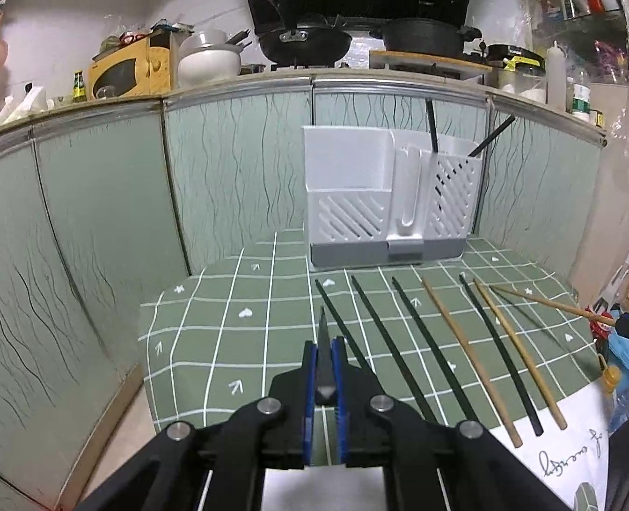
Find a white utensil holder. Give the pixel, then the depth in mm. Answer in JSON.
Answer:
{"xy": [387, 200], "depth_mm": 345}

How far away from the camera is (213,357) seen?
0.248 m

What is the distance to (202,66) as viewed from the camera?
0.620 meters

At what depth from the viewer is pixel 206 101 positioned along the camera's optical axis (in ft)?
2.212

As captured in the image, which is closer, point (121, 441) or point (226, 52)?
point (121, 441)

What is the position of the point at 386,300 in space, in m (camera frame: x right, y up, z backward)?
(0.084, -0.052, -0.323)

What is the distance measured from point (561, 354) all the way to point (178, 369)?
412 mm

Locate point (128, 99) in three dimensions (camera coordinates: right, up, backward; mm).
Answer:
(-481, 417, -552)

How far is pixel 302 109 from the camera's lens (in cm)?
65.8

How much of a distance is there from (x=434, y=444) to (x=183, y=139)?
88.5cm

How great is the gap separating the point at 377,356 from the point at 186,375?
0.177m

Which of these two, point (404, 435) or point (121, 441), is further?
point (121, 441)

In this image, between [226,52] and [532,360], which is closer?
[532,360]

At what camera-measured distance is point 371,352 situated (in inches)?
10.00

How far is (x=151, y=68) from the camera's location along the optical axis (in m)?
0.779

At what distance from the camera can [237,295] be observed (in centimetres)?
33.6

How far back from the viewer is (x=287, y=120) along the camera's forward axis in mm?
675

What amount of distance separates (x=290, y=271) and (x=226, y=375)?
0.599 feet

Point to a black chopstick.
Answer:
(323, 340)
